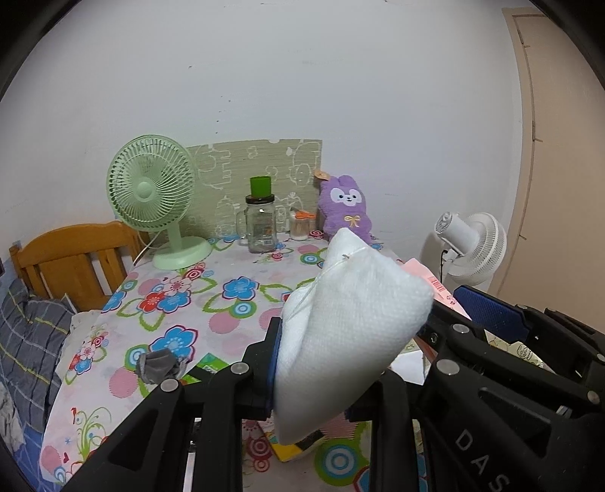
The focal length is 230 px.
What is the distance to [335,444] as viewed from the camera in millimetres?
192

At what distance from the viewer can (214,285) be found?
452 millimetres

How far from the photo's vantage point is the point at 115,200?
36.9 centimetres

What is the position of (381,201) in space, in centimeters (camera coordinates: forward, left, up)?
(73.5, -25.8, 21.2)

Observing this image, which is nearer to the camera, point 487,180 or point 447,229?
point 447,229

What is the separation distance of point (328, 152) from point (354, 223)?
0.771 feet

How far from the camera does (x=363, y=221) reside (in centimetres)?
60.8

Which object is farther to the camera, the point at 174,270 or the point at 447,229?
the point at 447,229

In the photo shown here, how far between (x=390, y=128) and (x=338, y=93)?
200mm

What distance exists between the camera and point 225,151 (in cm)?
57.4

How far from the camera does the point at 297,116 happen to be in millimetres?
562

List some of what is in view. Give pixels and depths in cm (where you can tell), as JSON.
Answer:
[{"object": "wooden bed headboard", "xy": [71, 257]}, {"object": "small jar", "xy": [298, 226], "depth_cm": 63.8}, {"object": "small grey cloth", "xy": [158, 365], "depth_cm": 23.3}, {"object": "green desk fan", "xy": [158, 196], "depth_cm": 38.9}, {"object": "folded white cloth", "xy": [348, 326], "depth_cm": 5.9}]

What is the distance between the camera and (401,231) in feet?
2.632

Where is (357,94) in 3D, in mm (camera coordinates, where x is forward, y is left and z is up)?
(549, -157, 513)

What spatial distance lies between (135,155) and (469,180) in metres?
1.109

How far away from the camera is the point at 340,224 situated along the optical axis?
59.6 cm

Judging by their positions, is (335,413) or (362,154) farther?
(362,154)

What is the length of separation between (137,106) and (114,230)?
394 mm
